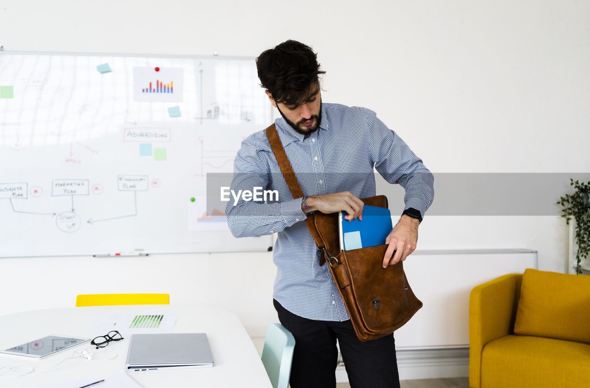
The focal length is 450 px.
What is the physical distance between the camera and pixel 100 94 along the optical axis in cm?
264

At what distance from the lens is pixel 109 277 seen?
2.69 m

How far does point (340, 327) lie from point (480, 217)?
188 centimetres

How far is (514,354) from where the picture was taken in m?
2.31

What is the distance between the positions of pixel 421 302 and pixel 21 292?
2.33 metres

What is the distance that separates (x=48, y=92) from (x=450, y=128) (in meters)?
2.49

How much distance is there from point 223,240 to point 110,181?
75cm

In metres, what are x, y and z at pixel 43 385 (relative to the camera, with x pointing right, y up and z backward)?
(-0.61, -0.47, -1.09)

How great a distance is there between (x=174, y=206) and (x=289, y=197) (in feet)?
4.40

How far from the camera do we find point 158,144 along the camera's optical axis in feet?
8.82

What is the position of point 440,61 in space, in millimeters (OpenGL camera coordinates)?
(949, 866, -2916)

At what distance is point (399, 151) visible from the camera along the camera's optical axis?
162 centimetres

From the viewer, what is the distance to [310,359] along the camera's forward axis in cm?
151

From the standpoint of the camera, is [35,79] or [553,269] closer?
[35,79]

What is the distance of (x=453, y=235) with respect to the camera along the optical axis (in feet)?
9.77

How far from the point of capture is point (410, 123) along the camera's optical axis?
2.92 m

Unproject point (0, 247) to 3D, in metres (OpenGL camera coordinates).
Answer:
(-1.71, -0.31, -2.59)

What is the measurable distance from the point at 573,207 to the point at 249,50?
2.37m

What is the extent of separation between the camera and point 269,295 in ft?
9.30
